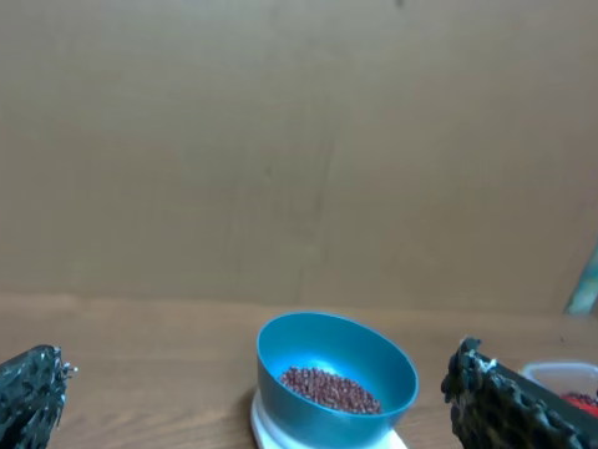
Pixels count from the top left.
* **the point at <201, 104> depth from viewpoint:** 580 millimetres
* **the point at <592, 287> depth from viewpoint:** 977 millimetres
* **the point at <417, 337> depth from viewpoint:** 723 millimetres
* **the point at <487, 28> depth from viewpoint:** 686 millimetres
